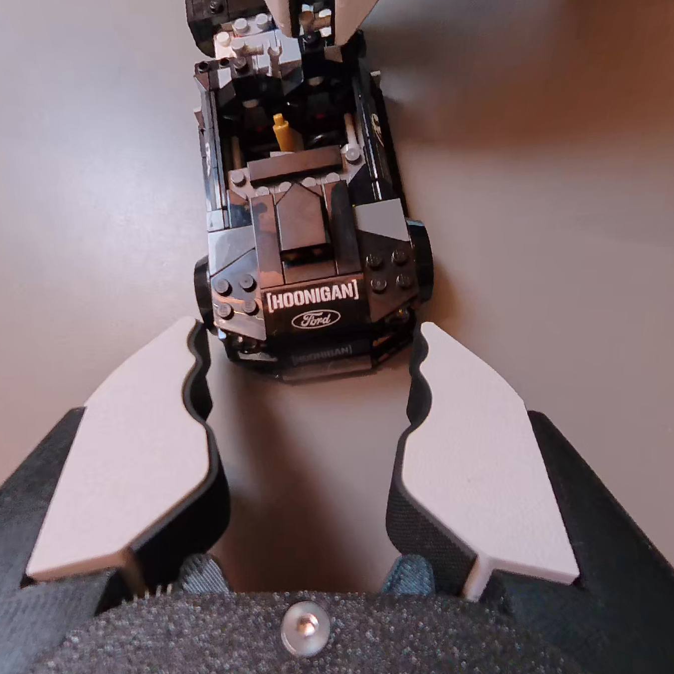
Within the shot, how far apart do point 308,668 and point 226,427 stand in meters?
0.107

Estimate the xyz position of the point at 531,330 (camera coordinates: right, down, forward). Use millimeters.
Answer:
(68, -1, 149)

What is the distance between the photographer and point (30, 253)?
164 mm

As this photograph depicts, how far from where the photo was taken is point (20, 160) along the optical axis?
17.6 centimetres

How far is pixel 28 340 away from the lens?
15.5 cm

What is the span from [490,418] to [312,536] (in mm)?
80

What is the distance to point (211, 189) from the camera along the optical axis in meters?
0.140

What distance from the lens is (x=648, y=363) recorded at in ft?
0.474

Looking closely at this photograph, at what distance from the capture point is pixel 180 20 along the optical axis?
19.1cm

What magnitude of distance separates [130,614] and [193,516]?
0.019 metres

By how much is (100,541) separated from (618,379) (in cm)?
15.8

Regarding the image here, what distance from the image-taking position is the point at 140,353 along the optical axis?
10.2cm

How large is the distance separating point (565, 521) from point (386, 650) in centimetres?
3.9

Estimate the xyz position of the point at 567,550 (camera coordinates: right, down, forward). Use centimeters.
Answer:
(3.5, 3.3, 6.3)

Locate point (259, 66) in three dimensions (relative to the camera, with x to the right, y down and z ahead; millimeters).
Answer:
(-29, -97, 148)

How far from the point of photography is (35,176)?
0.569ft

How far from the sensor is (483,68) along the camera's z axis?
6.94 inches
